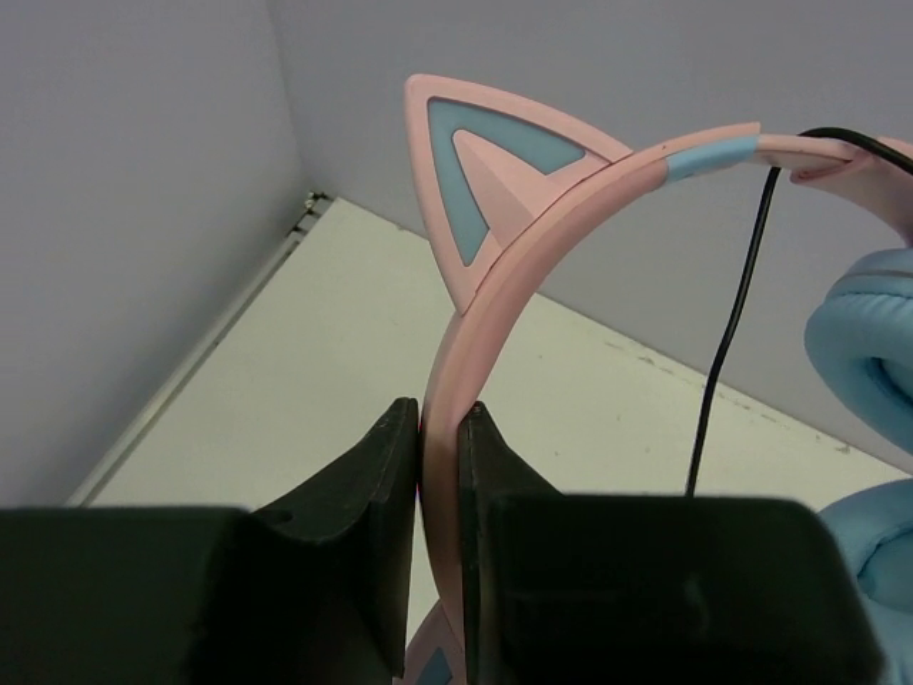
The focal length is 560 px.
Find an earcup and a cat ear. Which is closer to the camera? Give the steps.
Earcup: at (870, 524), depth ≈ 17.4 cm
Cat ear: at (495, 156), depth ≈ 11.9 cm
Depths: 11.9 < 17.4
Answer: cat ear
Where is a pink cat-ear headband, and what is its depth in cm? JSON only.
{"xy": [518, 179], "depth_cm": 11.9}
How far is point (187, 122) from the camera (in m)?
0.469
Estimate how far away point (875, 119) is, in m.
0.342
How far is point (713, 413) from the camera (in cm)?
61.2
